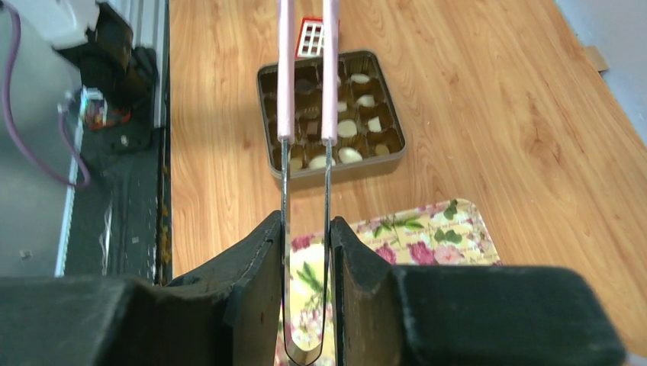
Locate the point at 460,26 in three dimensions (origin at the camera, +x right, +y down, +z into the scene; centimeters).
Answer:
(25.1, -27.8, 58.2)

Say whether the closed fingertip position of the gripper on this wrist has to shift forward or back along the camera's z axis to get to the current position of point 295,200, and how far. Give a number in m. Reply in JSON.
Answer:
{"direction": "forward", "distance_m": 0.311}

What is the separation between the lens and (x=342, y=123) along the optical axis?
1.572ft

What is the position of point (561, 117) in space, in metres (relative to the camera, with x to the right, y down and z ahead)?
(0.379, -0.101, 0.509)

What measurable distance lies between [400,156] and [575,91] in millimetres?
347

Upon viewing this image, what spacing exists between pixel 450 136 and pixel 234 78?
14.13 inches

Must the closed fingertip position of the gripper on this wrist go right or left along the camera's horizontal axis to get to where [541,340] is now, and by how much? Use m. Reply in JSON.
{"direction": "right", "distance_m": 0.026}

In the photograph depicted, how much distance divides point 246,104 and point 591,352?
533 mm

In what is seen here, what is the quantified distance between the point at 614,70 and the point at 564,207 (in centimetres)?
27.3

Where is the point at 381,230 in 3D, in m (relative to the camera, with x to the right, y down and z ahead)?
(0.083, 0.066, 0.440)

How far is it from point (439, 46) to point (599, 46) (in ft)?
0.880

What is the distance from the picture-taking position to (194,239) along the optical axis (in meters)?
0.441

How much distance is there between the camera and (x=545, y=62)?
55.0 cm

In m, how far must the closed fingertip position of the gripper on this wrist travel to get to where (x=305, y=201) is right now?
0.311

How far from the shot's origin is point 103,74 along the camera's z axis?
1.379 feet

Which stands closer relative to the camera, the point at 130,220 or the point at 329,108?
the point at 329,108

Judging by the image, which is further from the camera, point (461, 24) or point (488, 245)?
point (461, 24)

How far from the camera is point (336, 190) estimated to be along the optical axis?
466 mm

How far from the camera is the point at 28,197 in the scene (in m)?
0.462

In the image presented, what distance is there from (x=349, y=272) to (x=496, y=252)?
1.323 ft

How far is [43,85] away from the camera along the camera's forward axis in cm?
53.5

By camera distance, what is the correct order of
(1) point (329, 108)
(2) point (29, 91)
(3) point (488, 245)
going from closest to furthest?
(1) point (329, 108) < (3) point (488, 245) < (2) point (29, 91)

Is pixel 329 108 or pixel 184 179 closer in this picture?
pixel 329 108

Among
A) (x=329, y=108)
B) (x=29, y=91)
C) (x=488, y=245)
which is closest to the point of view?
(x=329, y=108)

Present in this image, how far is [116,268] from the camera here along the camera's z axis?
0.425m

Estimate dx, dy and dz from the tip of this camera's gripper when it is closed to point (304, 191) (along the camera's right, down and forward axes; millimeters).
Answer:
(-16, -3, 317)

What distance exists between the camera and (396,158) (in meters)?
0.426
